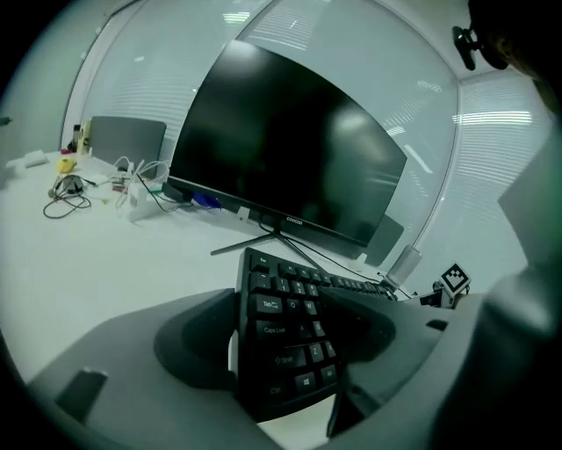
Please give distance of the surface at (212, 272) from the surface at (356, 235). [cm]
Approximately 40.5 centimetres
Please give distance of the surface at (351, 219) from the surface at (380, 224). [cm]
Approximately 23.9 centimetres
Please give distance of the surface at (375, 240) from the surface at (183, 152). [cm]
Approximately 70.5 centimetres
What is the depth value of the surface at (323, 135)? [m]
Approximately 0.258 metres
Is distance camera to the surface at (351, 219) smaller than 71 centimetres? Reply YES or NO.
YES
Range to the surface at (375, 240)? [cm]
Approximately 50.5 centimetres
